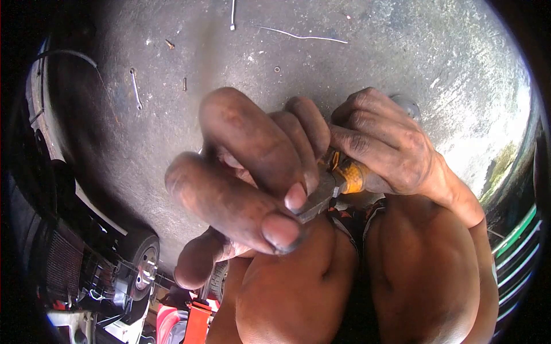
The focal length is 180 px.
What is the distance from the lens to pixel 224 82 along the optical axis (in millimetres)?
356

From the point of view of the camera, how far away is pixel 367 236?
30.7 centimetres

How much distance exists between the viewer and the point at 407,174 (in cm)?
9.9

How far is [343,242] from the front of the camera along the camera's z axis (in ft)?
0.978

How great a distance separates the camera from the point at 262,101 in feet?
1.266

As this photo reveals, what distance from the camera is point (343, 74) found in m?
0.313

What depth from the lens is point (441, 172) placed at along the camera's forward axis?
0.435 feet

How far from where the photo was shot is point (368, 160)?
10.6cm
